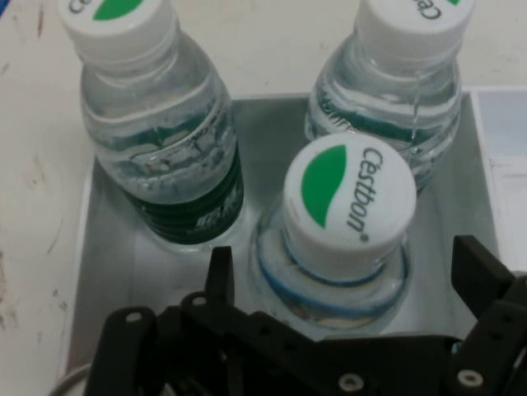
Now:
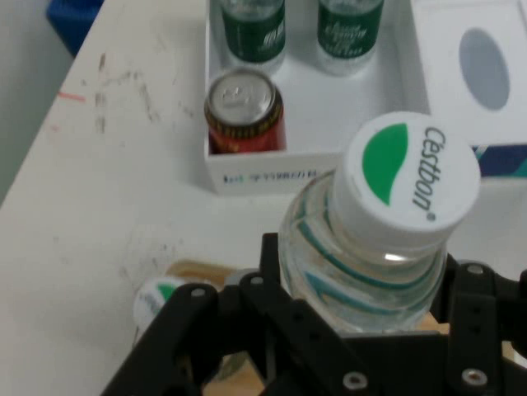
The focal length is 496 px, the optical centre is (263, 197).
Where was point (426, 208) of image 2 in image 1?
moved
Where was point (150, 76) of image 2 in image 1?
[12, 236]
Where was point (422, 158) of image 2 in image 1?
moved
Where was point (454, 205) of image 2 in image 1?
moved
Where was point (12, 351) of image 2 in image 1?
out of view
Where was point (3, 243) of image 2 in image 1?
out of view
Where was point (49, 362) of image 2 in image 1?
out of view
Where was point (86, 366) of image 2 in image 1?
out of view
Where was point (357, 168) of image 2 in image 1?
moved
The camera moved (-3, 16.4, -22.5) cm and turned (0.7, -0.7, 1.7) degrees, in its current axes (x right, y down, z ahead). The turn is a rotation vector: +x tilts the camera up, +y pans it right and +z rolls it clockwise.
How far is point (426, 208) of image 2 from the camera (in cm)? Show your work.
Same point in image 1: it moved, so can't triangulate
Depth ≈ 12.1 cm
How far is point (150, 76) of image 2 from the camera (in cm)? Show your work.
Same point in image 1: (12, 236)
Lens distortion: small
Without the rotation = (12, 236) rotated by (-0.7, 0.7, -1.7) degrees = (21, 249)
Disparity in y = 249 - 76 = 173 px
Pixels from centre = 249 - 197 = 52 px
Depth = (focal length · move down - pixels from centre · move ahead) / disparity = (496 · 16.4 - 52 · (-22.5)) / 173 = (8134.4 - (-1170)) / 173 = 9304.4 / 173 = 53.8 cm
